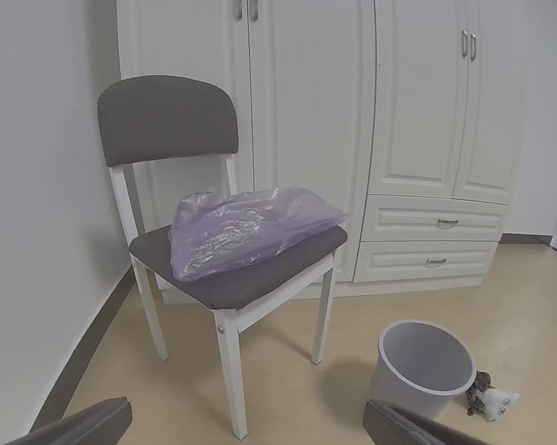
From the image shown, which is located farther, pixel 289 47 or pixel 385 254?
pixel 385 254

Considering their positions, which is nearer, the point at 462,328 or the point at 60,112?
the point at 60,112

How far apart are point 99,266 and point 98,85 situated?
77.2 centimetres

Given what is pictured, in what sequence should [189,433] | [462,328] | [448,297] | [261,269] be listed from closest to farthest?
[261,269] → [189,433] → [462,328] → [448,297]

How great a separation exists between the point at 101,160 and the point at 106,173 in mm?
60

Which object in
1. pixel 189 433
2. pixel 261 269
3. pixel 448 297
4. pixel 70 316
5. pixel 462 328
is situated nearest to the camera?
pixel 261 269

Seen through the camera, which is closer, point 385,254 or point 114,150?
point 114,150

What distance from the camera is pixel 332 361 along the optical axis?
73.0 cm

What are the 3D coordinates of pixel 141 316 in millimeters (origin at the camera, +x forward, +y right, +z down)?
(901, -553, 366)

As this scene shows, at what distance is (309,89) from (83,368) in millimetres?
1147

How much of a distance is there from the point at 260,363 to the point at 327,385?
0.21 m

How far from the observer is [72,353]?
0.57 metres

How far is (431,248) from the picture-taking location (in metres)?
1.04

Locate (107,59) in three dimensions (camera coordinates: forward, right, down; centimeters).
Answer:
(96.3, -74.2, -79.3)

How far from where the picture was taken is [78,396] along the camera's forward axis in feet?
1.67

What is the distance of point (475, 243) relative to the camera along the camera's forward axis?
1067 mm

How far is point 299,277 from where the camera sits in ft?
1.60

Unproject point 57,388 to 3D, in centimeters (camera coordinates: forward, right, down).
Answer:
(45.4, -60.9, 43.4)

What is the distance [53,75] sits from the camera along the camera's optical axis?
0.60m

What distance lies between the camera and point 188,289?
36.5cm

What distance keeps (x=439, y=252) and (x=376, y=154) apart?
540 millimetres

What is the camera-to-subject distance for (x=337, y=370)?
2.275 feet

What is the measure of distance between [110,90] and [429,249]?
3.994ft
